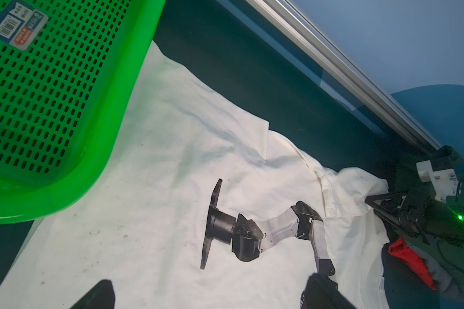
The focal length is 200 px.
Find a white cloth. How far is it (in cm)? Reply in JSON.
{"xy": [127, 236], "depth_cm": 23.9}
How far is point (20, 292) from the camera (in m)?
0.191
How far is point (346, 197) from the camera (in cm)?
41.8
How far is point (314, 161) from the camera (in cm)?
39.4
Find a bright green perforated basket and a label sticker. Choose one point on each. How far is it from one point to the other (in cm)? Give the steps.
Bright green perforated basket: pixel (19, 114), depth ≈ 21.5 cm
Label sticker: pixel (19, 23), depth ≈ 23.0 cm
Offset across the image ≈ 10.1 cm
Depth offset = 23.0 − 21.5 = 1.5 cm
Straight-line distance = √(offset across the image² + depth offset²) = √(10.1² + 1.5²) = 10.2 cm
